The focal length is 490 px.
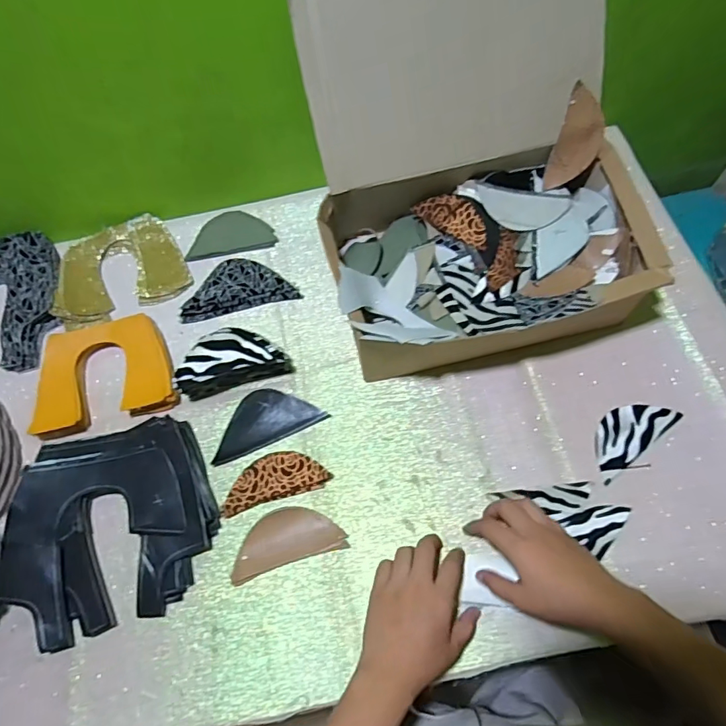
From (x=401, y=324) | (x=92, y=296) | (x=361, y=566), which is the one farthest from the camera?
(x=92, y=296)

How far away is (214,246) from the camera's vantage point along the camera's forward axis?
65.3cm

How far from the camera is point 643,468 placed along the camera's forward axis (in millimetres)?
501

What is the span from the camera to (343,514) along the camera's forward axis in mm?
511

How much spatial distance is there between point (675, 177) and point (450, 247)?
1.688 feet

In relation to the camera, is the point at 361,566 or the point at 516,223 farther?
the point at 516,223

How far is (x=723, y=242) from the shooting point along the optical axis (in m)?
0.707

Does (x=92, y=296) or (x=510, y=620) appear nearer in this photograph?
(x=510, y=620)

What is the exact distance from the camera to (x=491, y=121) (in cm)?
54.0

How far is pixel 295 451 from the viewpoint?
53.6 centimetres

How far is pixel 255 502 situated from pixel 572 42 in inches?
22.79

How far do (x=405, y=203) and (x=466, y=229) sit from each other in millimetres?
84

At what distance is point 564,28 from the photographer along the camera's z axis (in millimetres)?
494

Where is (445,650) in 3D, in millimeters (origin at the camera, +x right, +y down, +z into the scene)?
(68, 238, 403)

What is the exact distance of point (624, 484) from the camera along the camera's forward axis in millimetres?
498

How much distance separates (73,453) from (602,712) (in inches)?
24.76

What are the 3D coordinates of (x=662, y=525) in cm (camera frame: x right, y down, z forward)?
(29.5, 16.0, 48.0)

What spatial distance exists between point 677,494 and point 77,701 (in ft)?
1.990

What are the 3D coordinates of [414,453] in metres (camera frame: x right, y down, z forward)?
(0.056, 0.098, 0.529)

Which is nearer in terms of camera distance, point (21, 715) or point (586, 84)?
point (21, 715)

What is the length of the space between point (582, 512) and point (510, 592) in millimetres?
123

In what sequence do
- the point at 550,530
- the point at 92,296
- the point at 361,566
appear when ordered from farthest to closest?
the point at 92,296, the point at 361,566, the point at 550,530

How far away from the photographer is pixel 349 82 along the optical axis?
0.503m
